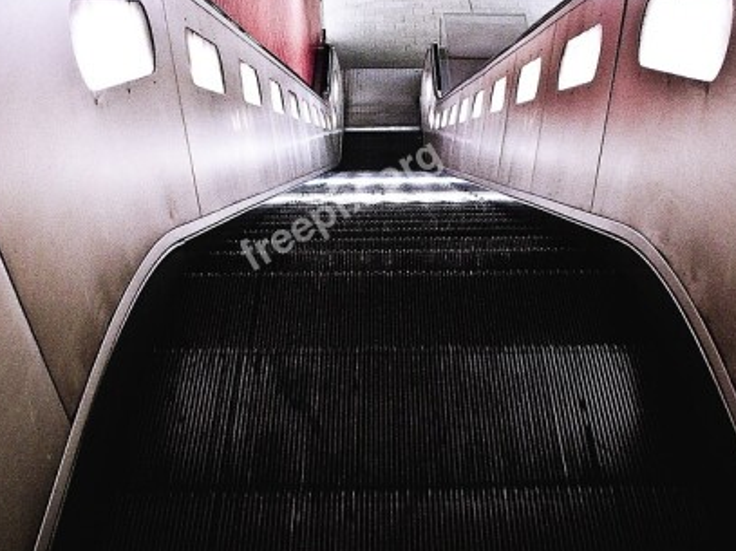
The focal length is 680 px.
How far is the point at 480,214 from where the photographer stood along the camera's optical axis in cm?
441

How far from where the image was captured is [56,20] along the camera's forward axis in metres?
1.88

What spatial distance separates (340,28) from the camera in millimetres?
15162

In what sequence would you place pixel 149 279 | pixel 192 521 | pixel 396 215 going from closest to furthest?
pixel 192 521
pixel 149 279
pixel 396 215

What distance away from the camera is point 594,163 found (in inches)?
132

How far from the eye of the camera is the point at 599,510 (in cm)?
156

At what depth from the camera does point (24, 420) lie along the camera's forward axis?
4.91ft

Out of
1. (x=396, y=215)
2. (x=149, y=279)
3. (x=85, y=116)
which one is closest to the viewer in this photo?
(x=85, y=116)

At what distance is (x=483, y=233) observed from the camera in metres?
3.34

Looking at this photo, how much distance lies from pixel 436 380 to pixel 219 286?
2.91 ft

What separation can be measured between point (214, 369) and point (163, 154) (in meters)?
1.15

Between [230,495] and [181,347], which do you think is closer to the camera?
[230,495]

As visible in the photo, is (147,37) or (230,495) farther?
(147,37)

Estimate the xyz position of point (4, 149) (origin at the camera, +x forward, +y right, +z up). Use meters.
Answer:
(1.52, -0.80, 0.28)

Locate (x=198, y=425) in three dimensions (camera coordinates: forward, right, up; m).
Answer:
(1.79, -0.44, -0.39)

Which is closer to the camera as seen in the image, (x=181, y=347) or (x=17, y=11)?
(x=17, y=11)

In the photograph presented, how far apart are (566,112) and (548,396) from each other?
2568mm

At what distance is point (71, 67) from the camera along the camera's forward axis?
1.94 meters

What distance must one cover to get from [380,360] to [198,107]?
2.02 meters

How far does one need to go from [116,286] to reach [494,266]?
133cm

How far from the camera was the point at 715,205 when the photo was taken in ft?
6.50

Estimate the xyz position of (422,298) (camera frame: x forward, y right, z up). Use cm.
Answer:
(226, 18, -8)

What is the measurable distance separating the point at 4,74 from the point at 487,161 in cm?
615
